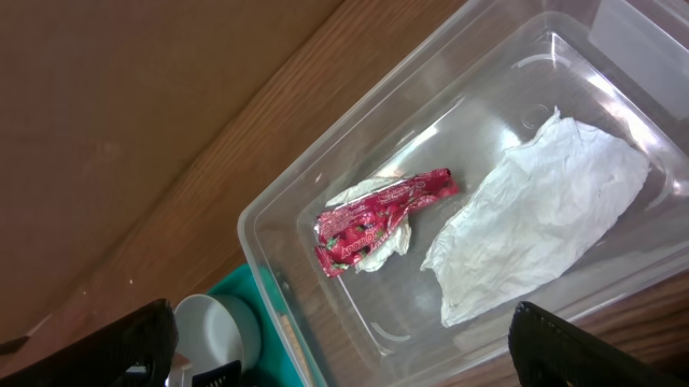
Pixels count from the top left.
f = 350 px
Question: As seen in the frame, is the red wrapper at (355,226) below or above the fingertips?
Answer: Above.

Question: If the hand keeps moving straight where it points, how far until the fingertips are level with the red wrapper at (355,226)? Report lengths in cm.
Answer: 20.2 centimeters.

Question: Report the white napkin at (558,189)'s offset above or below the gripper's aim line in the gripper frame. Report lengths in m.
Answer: Down 0.037 meters.

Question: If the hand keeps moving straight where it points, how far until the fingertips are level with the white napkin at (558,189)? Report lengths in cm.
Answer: 17.0 centimeters.

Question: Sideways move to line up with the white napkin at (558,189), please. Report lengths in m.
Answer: Right 0.164 meters.

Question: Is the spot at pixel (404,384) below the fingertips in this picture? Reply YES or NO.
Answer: YES.

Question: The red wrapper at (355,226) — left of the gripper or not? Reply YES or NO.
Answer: NO.

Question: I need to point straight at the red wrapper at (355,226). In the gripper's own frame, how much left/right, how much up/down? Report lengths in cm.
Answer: Right 1.2 centimeters and down 8.7 centimeters.

